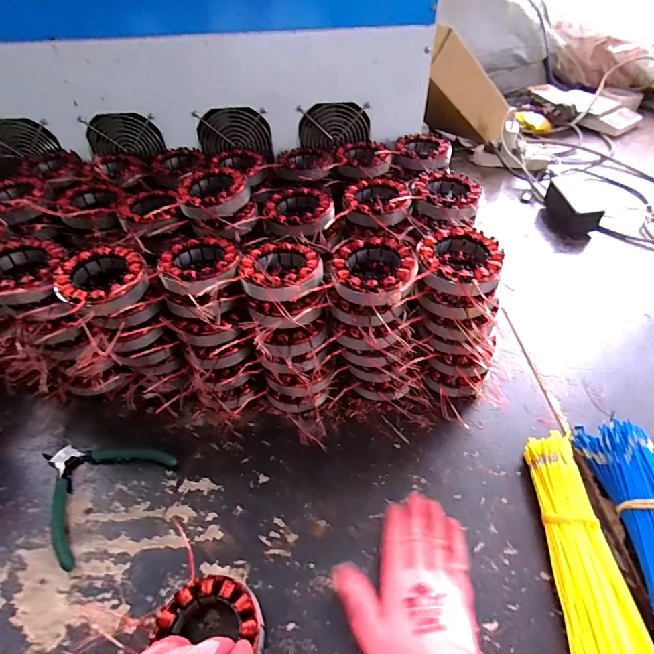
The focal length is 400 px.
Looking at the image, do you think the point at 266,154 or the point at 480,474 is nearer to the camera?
the point at 480,474

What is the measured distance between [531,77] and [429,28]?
1058mm

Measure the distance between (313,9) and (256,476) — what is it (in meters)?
1.140

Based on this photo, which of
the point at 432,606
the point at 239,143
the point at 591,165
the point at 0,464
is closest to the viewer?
the point at 432,606

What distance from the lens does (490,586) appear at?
0.362m

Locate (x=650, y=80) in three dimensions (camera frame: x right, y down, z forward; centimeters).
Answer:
(94.1, -71.7, 115.8)

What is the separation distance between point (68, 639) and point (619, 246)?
3.198 feet

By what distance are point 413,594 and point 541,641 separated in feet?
0.384

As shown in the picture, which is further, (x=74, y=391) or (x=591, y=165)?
(x=591, y=165)

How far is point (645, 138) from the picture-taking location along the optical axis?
1.067 m

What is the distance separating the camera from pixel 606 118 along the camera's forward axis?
3.632 feet

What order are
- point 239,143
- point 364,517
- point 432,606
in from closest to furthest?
point 432,606 < point 364,517 < point 239,143

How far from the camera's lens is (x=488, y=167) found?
37.69 inches

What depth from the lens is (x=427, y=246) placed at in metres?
0.413

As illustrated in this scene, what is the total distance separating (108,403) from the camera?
0.505 meters

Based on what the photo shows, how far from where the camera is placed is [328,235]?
508 mm

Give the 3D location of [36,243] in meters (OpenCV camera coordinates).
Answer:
(-0.330, -0.095, 0.453)

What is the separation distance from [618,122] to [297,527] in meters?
1.342

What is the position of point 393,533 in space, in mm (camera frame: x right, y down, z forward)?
(63, 197, 382)

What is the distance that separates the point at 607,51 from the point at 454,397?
54.17 inches

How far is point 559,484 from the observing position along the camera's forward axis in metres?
0.398

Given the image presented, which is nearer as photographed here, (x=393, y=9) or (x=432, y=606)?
(x=432, y=606)

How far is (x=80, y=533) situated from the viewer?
1.330 ft
